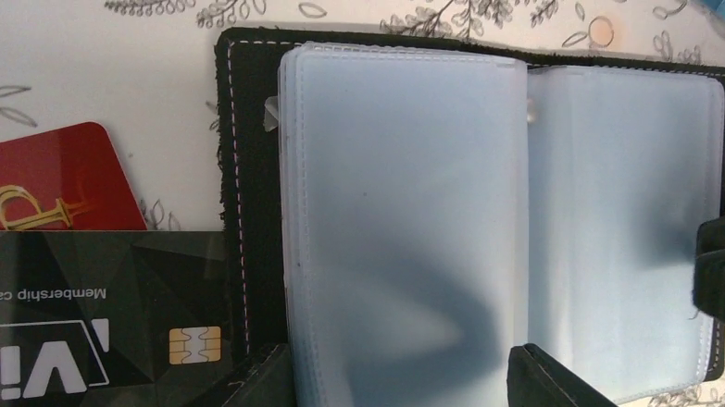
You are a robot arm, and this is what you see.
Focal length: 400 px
Question: How much higher or lower than the tool line is the propped-up red card seen at (64, 184), as seen by the wrist camera in cm? Positive means down.
Answer: -4.2

Question: Based on this wrist cam shot, is the propped-up red card seen at (64, 184) left of where the TCP is now? Write 1 for yes and 0 for no.
Answer: 1

Question: What is the projected distance from the fingertips to the propped-up red card seen at (64, 184) along the approach direction in cm?
Answer: 0.8

